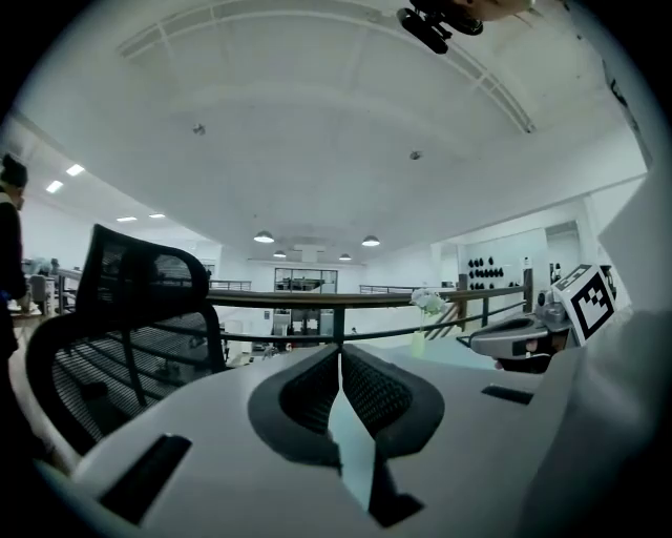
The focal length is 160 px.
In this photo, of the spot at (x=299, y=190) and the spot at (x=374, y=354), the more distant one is the spot at (x=299, y=190).
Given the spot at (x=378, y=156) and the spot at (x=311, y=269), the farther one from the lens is the spot at (x=311, y=269).
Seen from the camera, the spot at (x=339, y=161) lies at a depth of 2.67 metres.
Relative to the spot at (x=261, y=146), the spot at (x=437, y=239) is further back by 1.56 metres.
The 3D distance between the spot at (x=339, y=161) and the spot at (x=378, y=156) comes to 0.72 metres.
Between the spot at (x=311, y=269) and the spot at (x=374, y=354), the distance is 6.59 metres.
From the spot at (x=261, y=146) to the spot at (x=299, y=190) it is 1.36 metres.
